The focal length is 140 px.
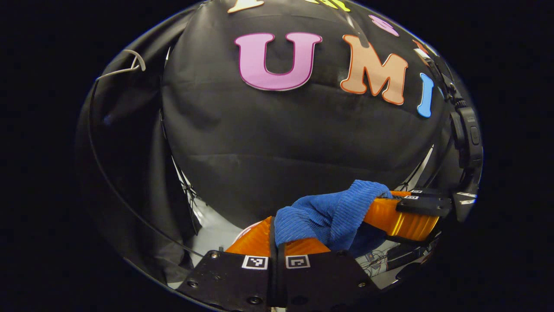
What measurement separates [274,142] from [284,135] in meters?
0.047

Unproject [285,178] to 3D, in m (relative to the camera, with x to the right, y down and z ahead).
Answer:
(0.037, 0.100, 0.572)

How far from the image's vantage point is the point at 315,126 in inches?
18.06

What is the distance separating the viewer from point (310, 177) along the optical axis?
0.563 meters

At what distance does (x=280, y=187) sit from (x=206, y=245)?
2.124 ft

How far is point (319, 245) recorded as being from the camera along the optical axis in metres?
0.081

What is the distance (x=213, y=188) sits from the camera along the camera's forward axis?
60.2 cm

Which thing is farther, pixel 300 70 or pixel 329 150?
pixel 329 150

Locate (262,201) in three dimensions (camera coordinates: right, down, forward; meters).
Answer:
(-0.067, 0.241, 0.641)

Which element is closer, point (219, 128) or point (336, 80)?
point (336, 80)

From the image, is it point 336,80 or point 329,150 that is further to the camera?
point 329,150

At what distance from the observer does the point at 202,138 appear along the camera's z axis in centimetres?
49.1

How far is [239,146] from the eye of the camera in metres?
0.509

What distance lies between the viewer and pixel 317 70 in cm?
35.6

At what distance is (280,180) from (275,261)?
51.4cm

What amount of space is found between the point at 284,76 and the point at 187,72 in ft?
1.290

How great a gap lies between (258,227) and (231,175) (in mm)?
481

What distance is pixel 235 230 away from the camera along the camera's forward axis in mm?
742

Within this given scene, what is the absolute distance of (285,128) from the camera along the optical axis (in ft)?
1.549

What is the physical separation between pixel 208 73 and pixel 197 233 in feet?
3.252

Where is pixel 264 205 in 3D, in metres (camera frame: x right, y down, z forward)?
(-0.062, 0.270, 0.654)
